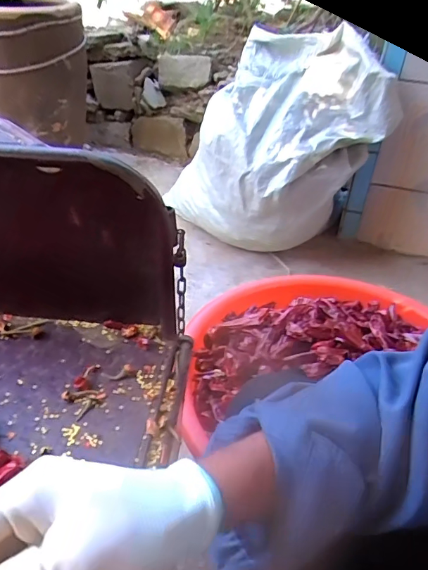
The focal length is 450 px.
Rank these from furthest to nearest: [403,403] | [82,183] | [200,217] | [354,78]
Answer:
[200,217] > [354,78] > [82,183] > [403,403]

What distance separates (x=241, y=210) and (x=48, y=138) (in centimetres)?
85.7

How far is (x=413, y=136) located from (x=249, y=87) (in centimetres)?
45.2

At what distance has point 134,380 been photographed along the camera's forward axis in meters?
0.491

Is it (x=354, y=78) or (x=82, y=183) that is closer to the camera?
(x=82, y=183)

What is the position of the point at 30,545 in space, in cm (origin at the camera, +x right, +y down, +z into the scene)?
(-9.2, 13.1, 22.6)

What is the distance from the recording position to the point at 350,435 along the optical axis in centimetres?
32.3

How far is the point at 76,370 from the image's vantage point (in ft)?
1.657

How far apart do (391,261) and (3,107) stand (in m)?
1.395

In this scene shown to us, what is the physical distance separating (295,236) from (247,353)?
0.648 meters

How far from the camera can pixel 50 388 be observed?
1.593ft

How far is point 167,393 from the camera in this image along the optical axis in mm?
483

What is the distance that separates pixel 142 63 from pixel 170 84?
15.1 cm

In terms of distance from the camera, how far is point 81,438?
0.434 meters

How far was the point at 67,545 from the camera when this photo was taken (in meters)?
0.212

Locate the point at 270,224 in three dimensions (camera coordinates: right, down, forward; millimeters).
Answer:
(155, -165, 1240)

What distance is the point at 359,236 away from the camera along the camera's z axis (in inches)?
58.03

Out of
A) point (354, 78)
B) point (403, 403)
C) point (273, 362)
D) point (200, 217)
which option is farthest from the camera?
point (200, 217)

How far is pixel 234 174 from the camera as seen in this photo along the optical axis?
122.3 cm

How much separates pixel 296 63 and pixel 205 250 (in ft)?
1.943

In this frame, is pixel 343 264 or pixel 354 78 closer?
pixel 354 78

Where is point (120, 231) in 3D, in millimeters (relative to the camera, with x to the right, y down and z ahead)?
(-98, -56, 474)

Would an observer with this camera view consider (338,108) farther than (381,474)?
Yes
